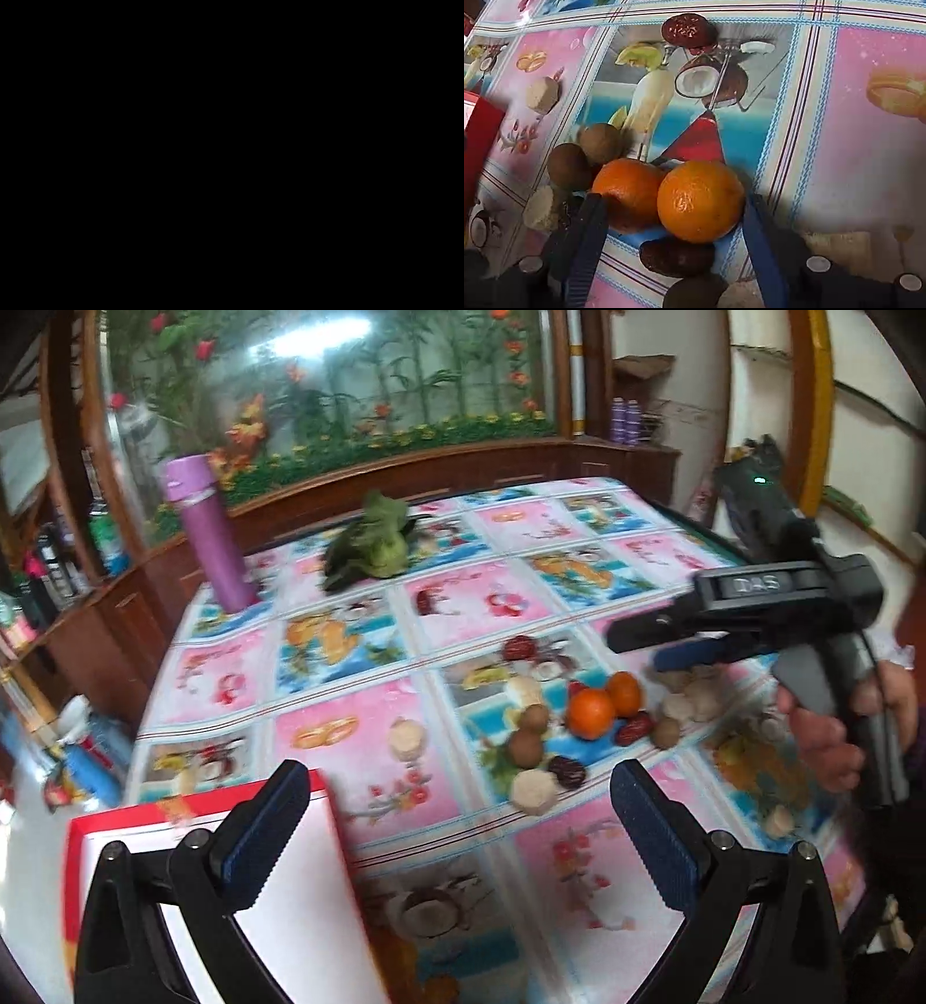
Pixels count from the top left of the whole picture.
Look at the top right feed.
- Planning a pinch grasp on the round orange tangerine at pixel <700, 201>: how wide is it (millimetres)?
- Best guess: 32 millimetres.
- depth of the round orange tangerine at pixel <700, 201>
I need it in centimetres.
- The round orange tangerine at pixel <700, 201> sits about 10.8 centimetres away.
